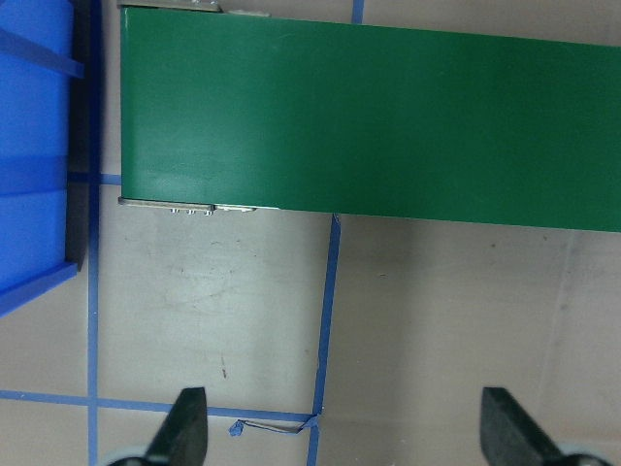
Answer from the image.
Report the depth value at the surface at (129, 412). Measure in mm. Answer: The surface at (129, 412) sits about 501 mm away.
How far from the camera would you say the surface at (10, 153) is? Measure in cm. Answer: I'd estimate 35.0 cm.
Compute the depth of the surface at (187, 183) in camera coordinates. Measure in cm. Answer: 38.1 cm from the camera.
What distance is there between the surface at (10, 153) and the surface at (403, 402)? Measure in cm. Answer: I'd say 44.4 cm.
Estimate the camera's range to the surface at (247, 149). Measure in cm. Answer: Estimated at 38.0 cm.
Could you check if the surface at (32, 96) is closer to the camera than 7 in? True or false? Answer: False.
